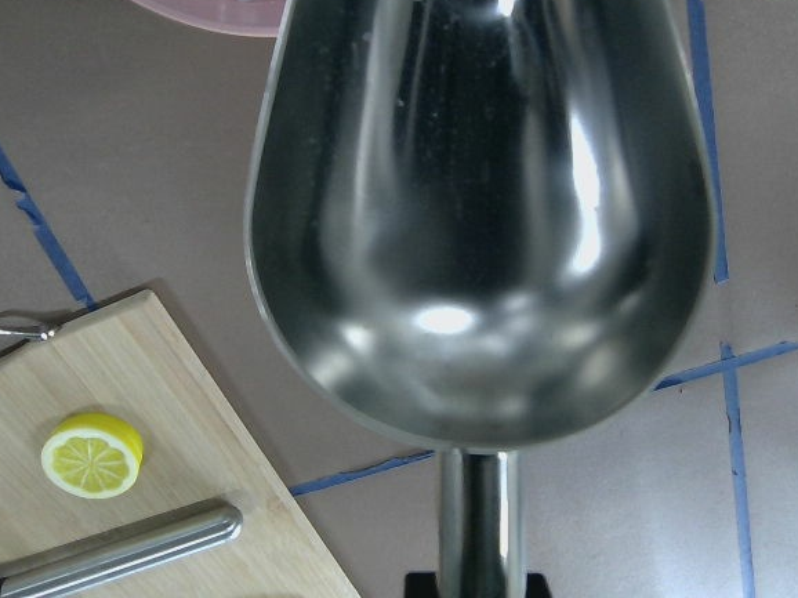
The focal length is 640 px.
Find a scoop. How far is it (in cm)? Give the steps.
Position in the image: (479, 214)
Edges: (249, 266), (707, 266)
Size in the image = 707 − 249 = 458 px
Physical size ≈ 10.1 cm
Depth = focal length × physical size ÷ size in the image = 640 × 10.1 ÷ 458 = 14.1 cm
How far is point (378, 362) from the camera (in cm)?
13.4
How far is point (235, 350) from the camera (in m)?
0.42
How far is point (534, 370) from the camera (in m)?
0.13
